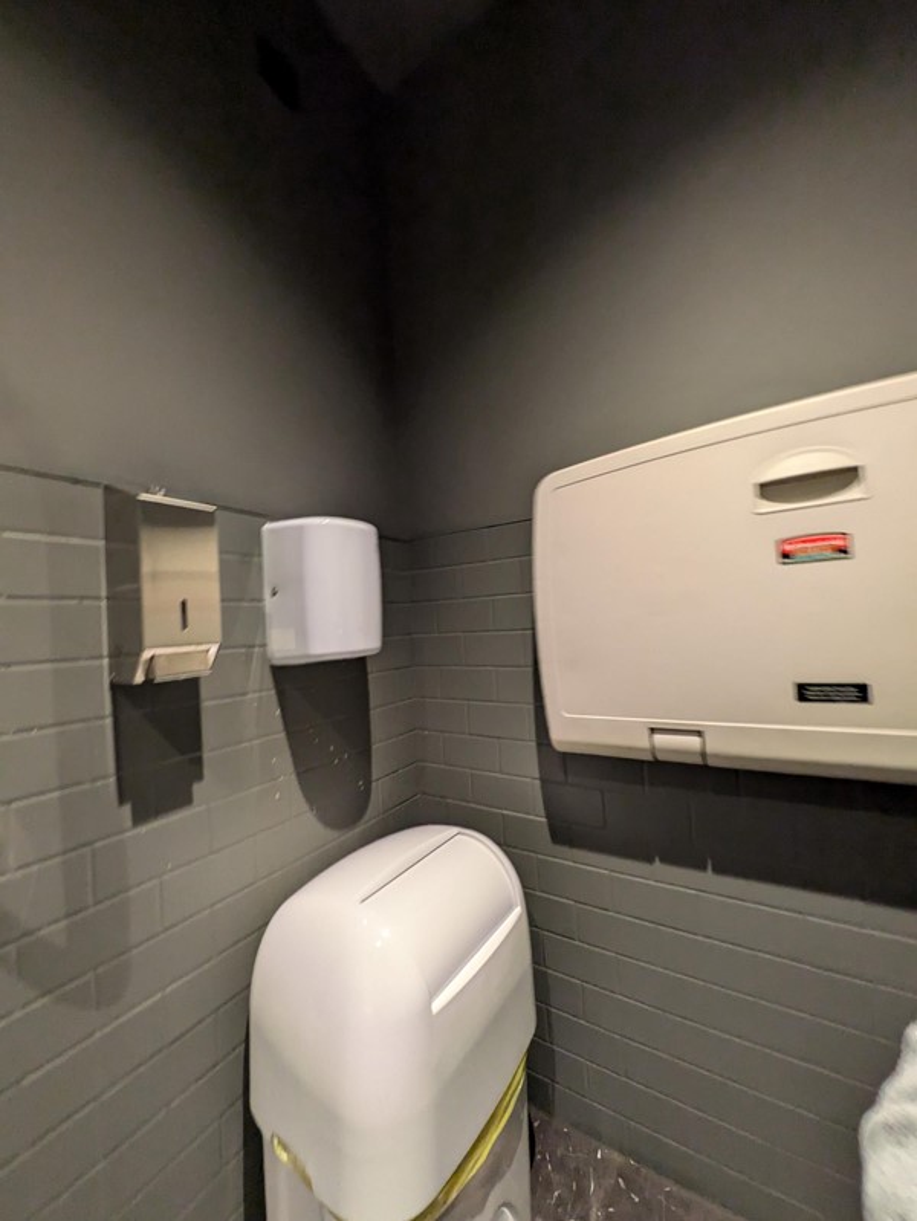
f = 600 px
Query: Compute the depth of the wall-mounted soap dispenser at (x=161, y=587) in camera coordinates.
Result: The depth is 73.3 centimetres.
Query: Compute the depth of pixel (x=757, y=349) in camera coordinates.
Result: The depth is 86.9 centimetres.
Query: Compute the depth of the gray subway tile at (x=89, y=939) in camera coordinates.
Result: The depth is 70.5 centimetres.
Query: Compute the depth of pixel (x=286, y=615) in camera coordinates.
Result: The depth is 88.8 centimetres.
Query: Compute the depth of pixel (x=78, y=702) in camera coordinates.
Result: The depth is 70.9 centimetres.
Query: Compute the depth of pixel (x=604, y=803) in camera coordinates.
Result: The depth is 100.0 centimetres.
